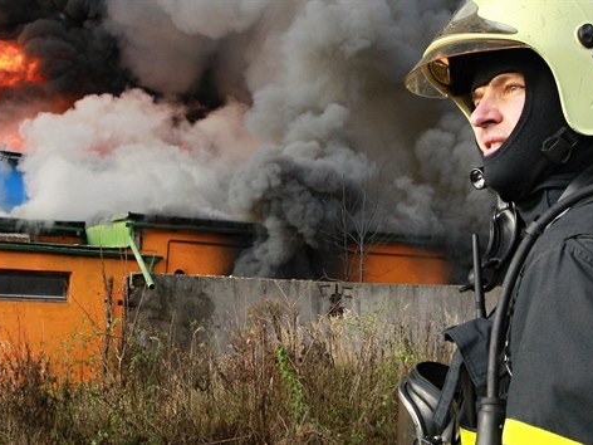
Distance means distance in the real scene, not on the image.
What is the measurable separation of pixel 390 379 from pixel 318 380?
2.29 feet

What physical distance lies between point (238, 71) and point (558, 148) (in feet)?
75.5

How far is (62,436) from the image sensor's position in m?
5.40

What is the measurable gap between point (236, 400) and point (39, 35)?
68.1 ft

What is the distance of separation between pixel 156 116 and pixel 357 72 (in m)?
6.97

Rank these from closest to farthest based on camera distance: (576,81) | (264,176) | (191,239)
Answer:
(576,81), (191,239), (264,176)

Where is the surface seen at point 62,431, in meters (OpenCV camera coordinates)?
(-1.86, 1.66, 5.45)

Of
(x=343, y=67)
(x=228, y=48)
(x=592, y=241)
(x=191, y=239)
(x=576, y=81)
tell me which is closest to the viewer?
(x=592, y=241)

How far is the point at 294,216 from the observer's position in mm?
15860

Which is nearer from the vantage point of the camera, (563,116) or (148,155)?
(563,116)

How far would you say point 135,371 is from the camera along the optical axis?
5662 mm

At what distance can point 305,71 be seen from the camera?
65.7 feet

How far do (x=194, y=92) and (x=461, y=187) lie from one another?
10545 millimetres

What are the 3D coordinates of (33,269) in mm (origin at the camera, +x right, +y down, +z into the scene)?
(-3871, 693, 10091)

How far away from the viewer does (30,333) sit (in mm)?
9786

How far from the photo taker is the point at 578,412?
101 centimetres

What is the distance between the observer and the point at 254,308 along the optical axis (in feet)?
30.0

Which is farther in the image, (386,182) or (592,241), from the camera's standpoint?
(386,182)

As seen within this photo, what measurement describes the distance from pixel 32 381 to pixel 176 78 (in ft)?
64.7

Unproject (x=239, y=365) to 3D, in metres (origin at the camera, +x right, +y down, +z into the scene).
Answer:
(-0.47, 1.18, 5.65)

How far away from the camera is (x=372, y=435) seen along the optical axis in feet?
18.3

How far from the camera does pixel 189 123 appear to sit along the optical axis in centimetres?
2325

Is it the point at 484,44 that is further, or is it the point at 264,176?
the point at 264,176
